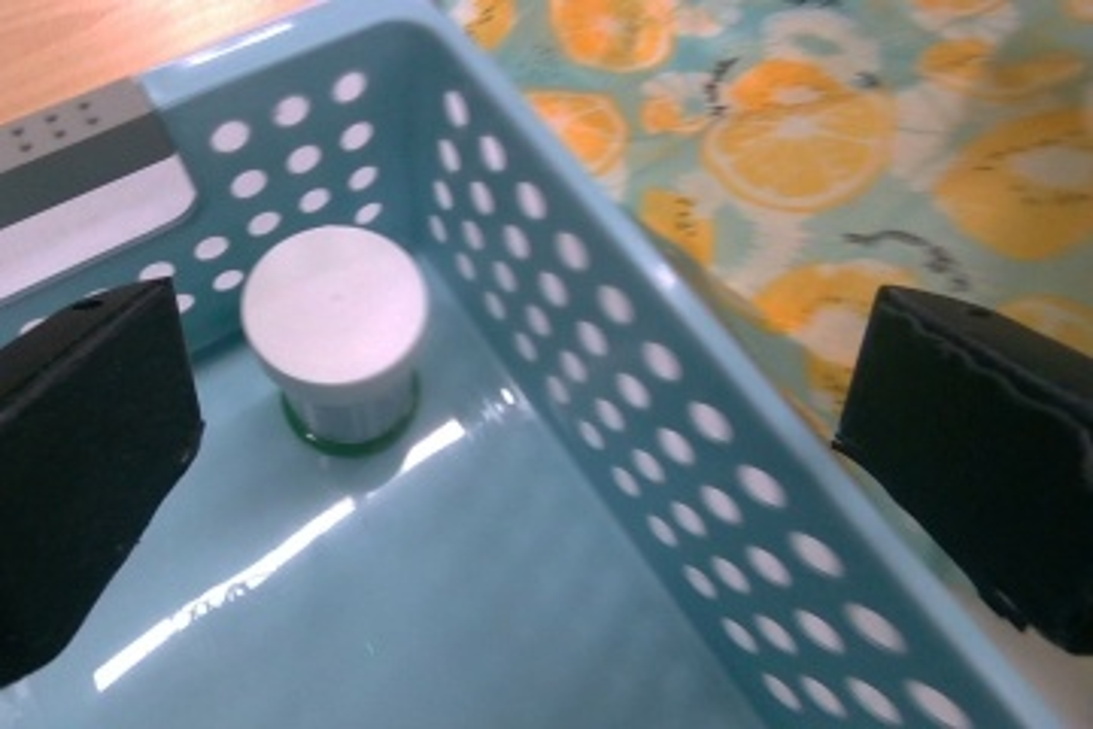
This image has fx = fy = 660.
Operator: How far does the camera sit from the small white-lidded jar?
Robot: 6 inches
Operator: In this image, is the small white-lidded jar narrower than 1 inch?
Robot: no
